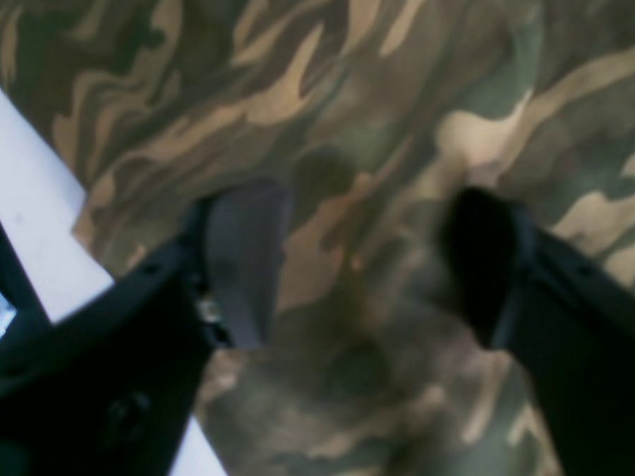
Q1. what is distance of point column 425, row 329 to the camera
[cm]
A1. 12.9 centimeters

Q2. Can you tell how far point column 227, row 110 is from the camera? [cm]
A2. 14.5 centimeters

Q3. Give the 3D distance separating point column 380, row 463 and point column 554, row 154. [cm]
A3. 12.5 centimeters

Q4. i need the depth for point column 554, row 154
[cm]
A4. 11.7 centimeters

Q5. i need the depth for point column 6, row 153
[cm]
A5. 20.8 centimeters

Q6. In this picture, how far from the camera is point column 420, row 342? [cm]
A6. 13.0 centimeters

